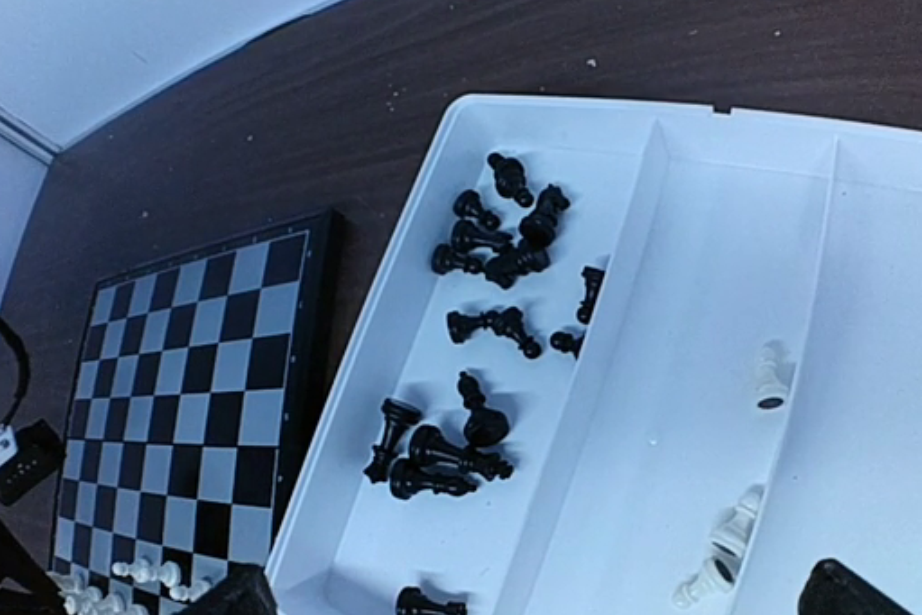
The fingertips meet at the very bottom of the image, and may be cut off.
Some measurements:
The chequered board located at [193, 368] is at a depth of 34.1 cm.
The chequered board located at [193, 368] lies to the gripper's left.
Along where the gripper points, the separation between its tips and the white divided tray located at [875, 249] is 15.4 cm.
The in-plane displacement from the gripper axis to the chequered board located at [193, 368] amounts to 21.4 cm left and 9.9 cm down.
